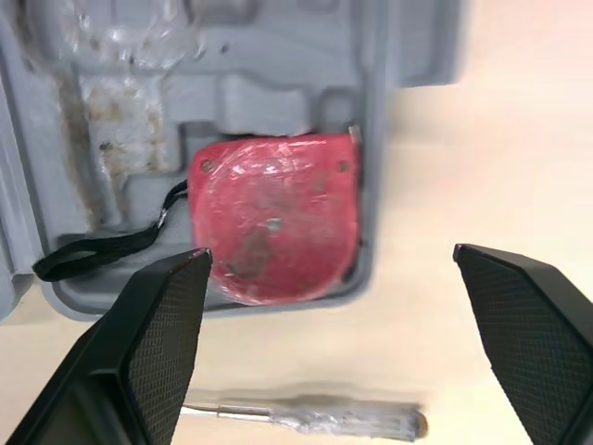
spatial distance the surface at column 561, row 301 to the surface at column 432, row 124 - 9.8 centimetres
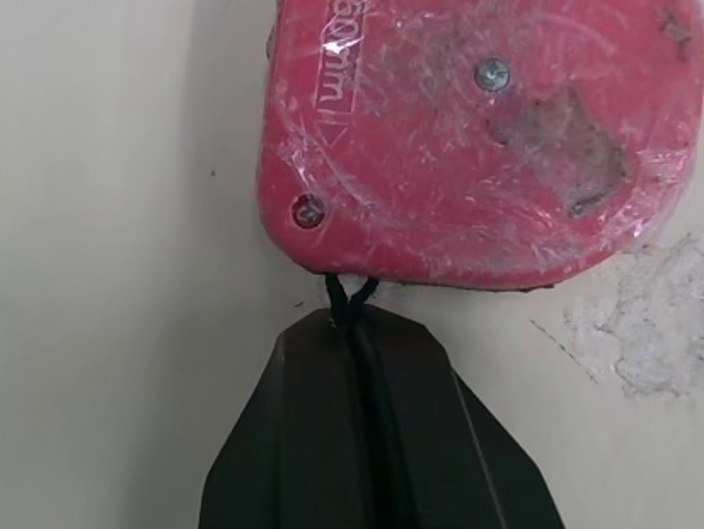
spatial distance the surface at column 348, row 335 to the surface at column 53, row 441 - 5.1 centimetres
